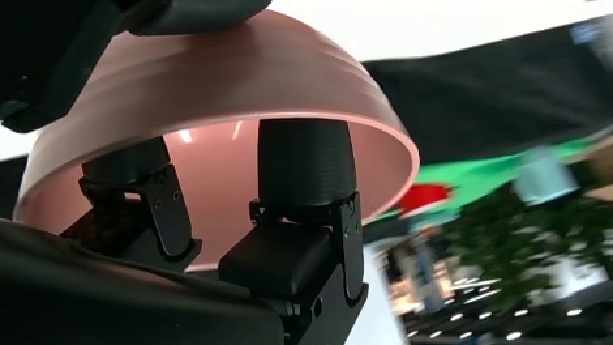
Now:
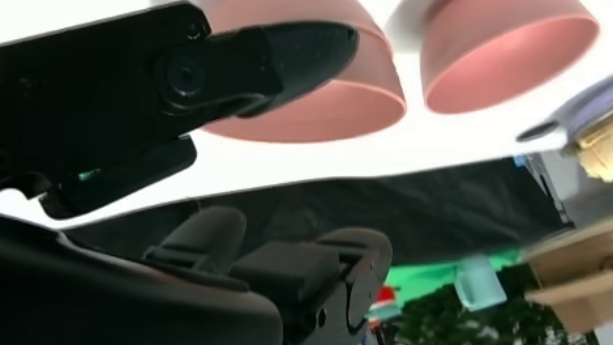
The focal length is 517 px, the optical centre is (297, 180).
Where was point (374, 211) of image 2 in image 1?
[424, 105]
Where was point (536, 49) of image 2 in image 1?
out of view
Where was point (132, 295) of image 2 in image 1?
on the gripper
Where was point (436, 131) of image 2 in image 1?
out of view
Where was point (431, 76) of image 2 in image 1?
out of view
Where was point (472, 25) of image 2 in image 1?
out of view
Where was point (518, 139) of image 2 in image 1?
out of view
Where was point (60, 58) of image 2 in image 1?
on the gripper
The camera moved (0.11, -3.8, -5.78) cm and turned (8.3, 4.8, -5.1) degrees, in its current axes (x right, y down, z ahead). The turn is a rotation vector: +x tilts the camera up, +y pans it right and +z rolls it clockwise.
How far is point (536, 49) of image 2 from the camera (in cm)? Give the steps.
In image 1: out of view, so can't triangulate
Depth by eye ≈ 36.5 cm
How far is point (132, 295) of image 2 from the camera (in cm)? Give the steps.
In image 1: it moves with the camera, so can't triangulate
Depth by eye ≈ 6.6 cm
